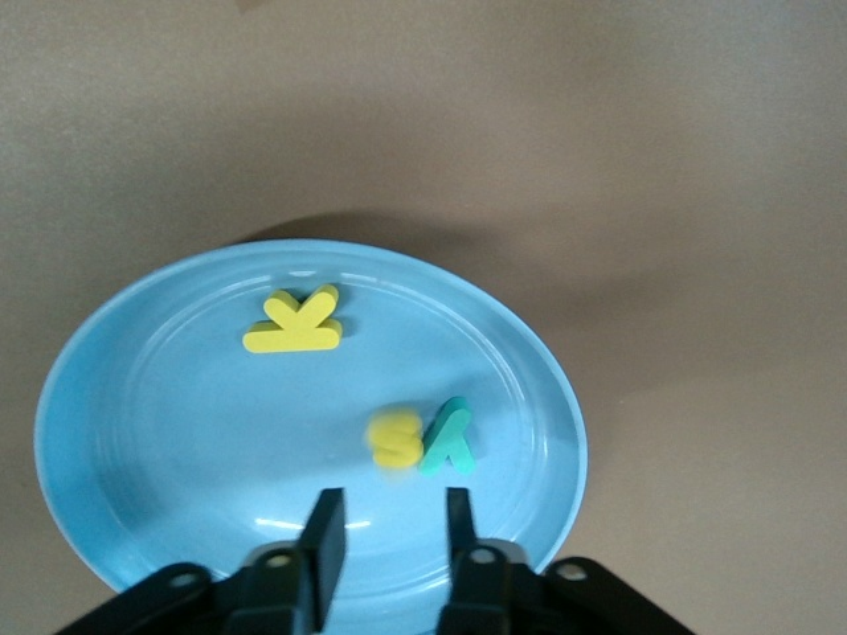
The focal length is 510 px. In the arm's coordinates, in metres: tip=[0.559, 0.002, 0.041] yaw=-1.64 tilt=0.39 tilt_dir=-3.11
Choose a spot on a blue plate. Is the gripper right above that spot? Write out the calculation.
Blue plate: at (187, 446)
Where the gripper would land: (396, 430)
Offset right in the picture ≈ -0.083 m
Offset up in the picture ≈ -0.004 m
Picture right, in the arm's axes = (cos(yaw), sin(yaw)) = (cos(-1.64), sin(-1.64)) = (-0.069, -0.998)
Picture up, in the arm's axes = (-sin(yaw), cos(yaw)) = (0.998, -0.069)
Move = offset right * picture right + offset up * picture up = -0.083 * (-0.069, -0.998) + (-0.004) * (0.998, -0.069) = (0.002, 0.083) m
New position = tip + move = (0.559, 0.002) + (0.002, 0.083) = (0.561, 0.085) m
Distance to move = sqrt(0.002^2 + 0.083^2) = 0.083 m
Lined up (within 0.02 m)? 0.083 >= 0.02, so no
